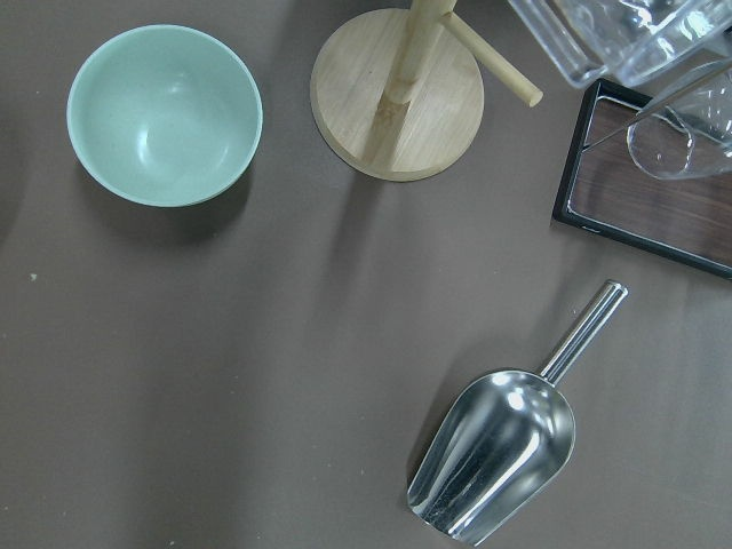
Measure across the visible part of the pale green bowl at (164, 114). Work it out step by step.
Physical size: about 13.3 cm
Edge pixels: (68, 104), (261, 128)
Size in pixels = sqrt((261 - 68)^2 + (128 - 104)^2) = 194 px
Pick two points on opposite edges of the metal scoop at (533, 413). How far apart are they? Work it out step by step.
Physical size: about 8.8 cm
Edge pixels: (492, 372), (572, 452)
Size in pixels = sqrt((572 - 492)^2 + (452 - 372)^2) = 113 px
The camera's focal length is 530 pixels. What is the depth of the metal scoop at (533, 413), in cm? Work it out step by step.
Depth = focal length * physical size / size in pixels = 530 * 8.8 / 113 = 41.3 cm
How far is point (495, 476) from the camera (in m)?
0.42
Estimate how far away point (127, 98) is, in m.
0.41
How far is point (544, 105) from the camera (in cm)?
47.3
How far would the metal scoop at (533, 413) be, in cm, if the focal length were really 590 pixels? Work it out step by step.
Depth = focal length * physical size / size in pixels = 590 * 8.8 / 113 = 45.9 cm
